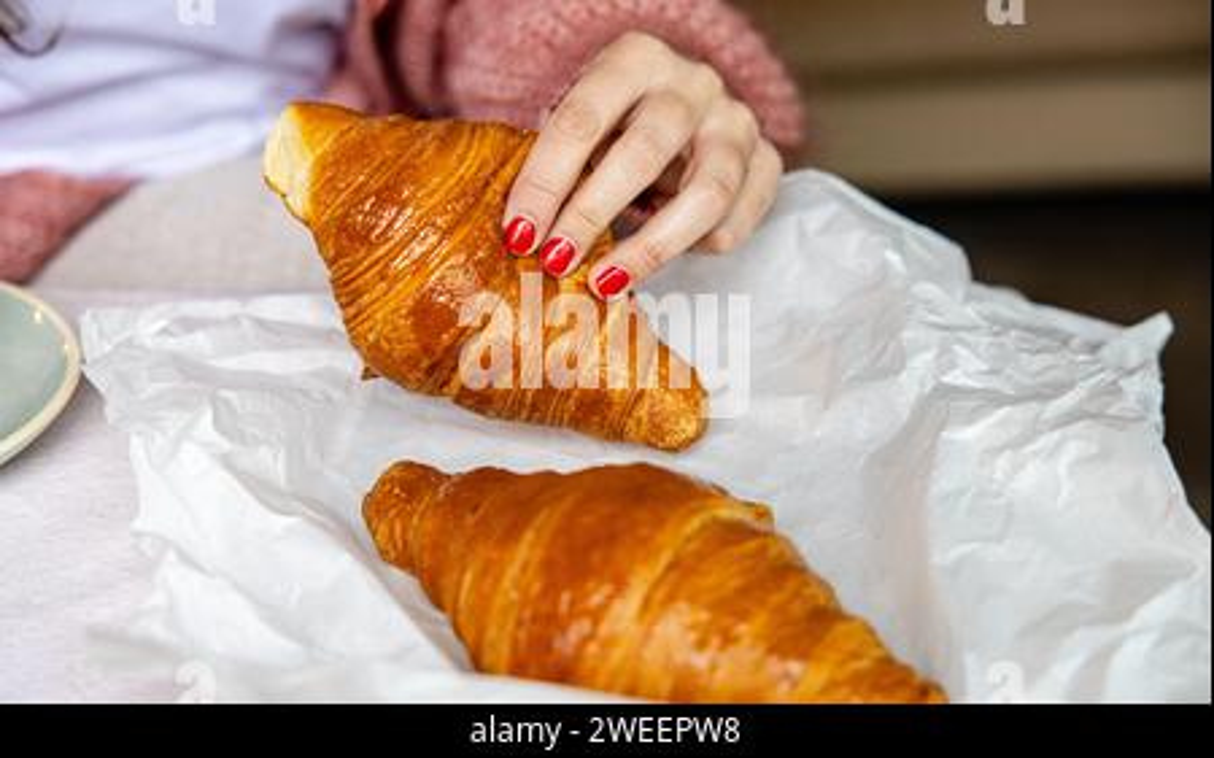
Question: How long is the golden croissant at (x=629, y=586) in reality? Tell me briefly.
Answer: Looks like 16.0 centimetres.

